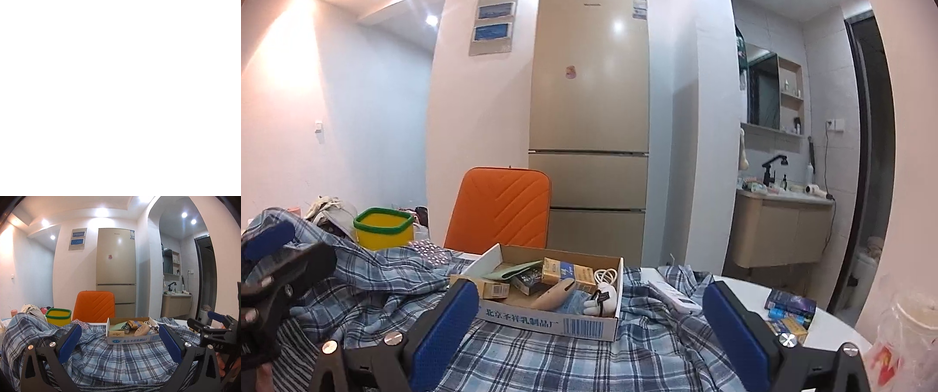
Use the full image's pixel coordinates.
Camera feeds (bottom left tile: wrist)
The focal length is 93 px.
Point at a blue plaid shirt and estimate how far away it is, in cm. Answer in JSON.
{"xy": [114, 358], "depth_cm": 25.0}
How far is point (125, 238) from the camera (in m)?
1.099
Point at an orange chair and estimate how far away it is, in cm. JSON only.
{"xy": [94, 305], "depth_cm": 73.3}
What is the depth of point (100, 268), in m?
1.098
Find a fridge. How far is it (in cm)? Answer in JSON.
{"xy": [116, 271], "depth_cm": 113.9}
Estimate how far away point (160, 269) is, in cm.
133.6
